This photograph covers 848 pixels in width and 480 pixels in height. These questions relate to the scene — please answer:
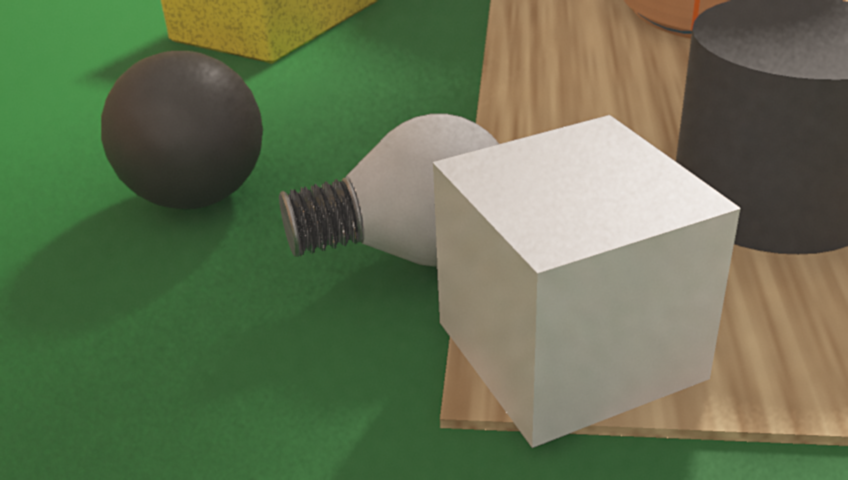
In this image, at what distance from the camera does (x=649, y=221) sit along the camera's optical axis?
0.569 feet

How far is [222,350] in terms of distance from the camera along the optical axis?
22.0cm

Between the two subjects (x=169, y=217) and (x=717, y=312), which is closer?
(x=717, y=312)

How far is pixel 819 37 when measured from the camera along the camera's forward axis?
0.748 feet

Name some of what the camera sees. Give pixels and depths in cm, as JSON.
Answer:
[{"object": "ball", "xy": [181, 130], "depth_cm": 24.4}, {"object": "bulb", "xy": [384, 193], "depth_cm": 21.8}]

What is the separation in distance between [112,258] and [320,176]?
67 mm

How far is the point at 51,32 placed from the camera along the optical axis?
0.395 meters

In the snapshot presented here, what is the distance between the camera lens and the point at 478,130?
225mm

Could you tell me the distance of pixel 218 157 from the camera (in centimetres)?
25.0

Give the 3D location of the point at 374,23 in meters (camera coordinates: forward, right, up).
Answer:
(0.387, -0.021, 0.091)

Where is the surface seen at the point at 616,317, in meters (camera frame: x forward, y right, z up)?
(0.177, 0.037, -0.015)

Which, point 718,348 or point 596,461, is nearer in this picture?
point 596,461

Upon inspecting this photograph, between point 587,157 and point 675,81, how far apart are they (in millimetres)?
144

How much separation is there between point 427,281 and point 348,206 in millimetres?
32

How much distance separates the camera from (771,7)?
0.806ft

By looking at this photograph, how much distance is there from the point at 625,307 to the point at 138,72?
0.488 feet

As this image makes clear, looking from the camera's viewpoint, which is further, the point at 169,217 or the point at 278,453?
the point at 169,217

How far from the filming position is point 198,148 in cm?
24.6
